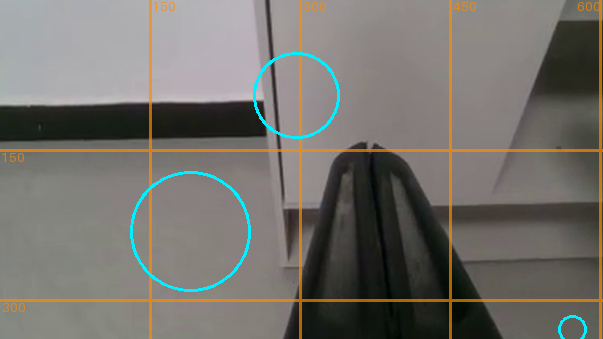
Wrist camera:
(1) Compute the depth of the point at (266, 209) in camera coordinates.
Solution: 67.5 cm
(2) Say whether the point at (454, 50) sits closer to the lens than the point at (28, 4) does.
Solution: Yes
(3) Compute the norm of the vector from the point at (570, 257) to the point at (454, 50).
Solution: 38.6 cm
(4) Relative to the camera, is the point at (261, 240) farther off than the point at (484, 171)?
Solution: Yes
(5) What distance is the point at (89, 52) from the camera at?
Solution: 64.9 cm
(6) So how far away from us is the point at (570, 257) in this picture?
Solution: 63.8 cm
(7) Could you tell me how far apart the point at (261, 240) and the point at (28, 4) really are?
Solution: 37.8 cm
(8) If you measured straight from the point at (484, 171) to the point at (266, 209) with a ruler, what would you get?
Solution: 28.7 cm
